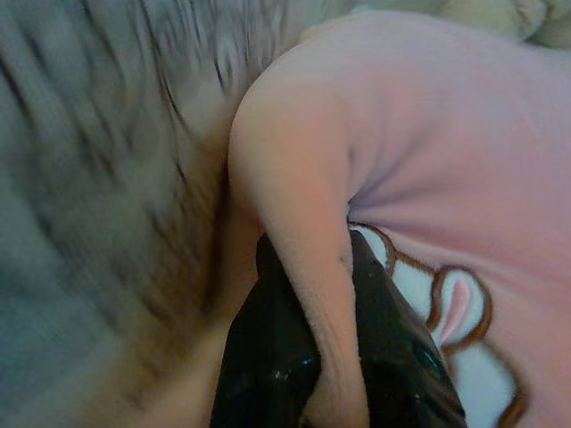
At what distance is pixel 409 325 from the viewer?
0.200 feet

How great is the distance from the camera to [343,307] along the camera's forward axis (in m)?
0.06

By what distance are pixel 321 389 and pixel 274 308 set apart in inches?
0.59

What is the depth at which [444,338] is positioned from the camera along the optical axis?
8.7 cm

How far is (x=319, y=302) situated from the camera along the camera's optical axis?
61mm

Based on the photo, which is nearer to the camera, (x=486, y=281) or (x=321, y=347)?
(x=321, y=347)

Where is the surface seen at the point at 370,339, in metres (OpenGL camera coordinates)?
(0.013, -0.020, -0.058)

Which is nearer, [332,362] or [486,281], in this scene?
[332,362]

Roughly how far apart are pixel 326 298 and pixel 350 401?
1.6cm

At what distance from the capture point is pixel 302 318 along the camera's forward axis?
6.1cm

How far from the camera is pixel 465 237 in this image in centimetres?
10.5

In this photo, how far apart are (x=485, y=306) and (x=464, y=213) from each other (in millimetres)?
27

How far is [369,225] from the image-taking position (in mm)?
99

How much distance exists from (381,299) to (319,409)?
0.02 m

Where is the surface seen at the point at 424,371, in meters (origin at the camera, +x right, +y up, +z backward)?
(0.021, -0.024, -0.056)

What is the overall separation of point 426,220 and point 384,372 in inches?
2.30

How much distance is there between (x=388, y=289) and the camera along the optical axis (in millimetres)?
66

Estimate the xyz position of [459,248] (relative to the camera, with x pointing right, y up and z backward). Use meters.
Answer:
(0.048, -0.009, -0.103)

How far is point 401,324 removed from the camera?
6.0 cm

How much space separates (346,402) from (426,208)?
65 mm
